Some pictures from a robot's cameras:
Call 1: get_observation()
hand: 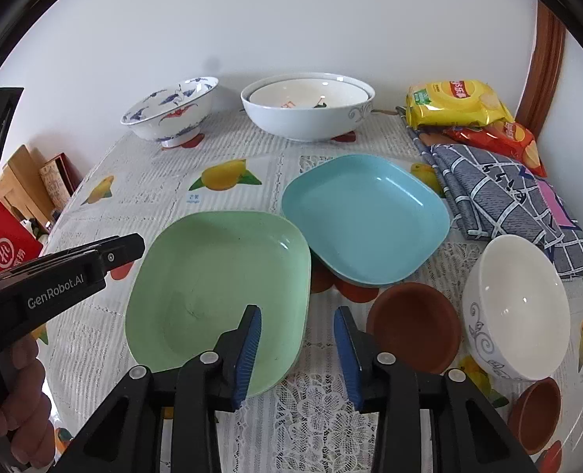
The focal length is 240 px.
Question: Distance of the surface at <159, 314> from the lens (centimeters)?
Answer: 17 centimeters

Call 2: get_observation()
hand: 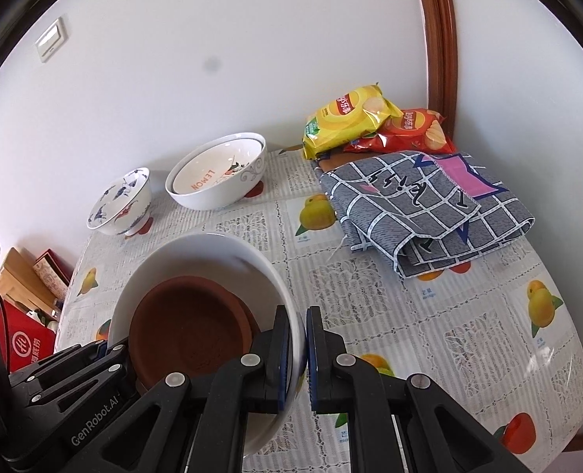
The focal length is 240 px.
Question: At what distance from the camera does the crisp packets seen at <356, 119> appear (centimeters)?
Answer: 35 centimeters

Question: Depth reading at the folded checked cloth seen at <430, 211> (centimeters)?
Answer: 27 centimeters

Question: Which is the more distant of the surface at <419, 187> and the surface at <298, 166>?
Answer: The surface at <298, 166>

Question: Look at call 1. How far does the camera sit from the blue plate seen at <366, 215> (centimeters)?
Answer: 23 centimeters

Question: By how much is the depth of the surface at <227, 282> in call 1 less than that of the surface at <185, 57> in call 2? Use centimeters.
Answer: 15 centimeters

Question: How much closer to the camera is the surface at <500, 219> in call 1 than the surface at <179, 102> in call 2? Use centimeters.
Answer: 24 centimeters

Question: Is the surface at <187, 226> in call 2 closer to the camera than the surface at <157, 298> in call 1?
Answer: No

